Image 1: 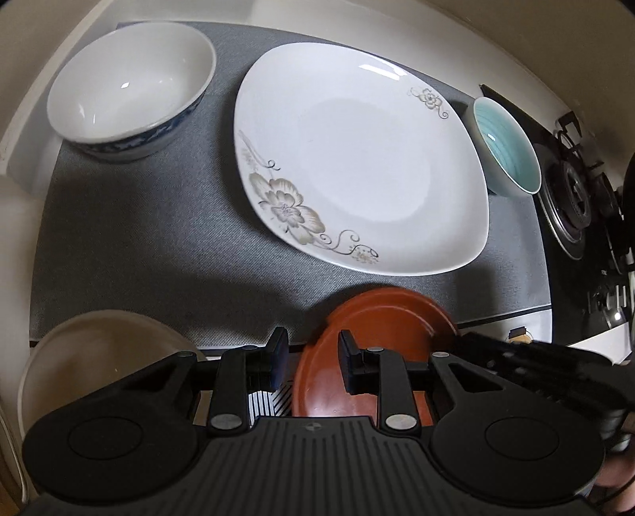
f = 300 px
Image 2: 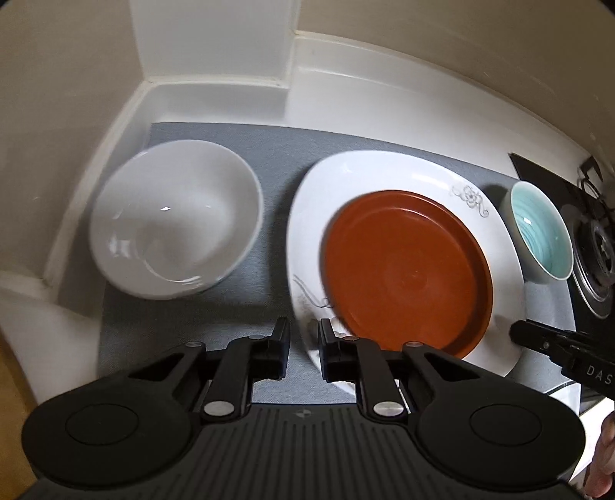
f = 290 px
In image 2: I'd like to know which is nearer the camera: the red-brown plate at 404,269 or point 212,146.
point 212,146
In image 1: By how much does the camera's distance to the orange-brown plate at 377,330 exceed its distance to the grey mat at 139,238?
about 3.7 cm
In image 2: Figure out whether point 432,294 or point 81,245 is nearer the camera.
point 81,245
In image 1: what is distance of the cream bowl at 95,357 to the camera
about 13.5 cm
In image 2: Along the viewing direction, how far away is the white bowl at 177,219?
about 21.6 cm
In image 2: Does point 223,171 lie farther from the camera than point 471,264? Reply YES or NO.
NO
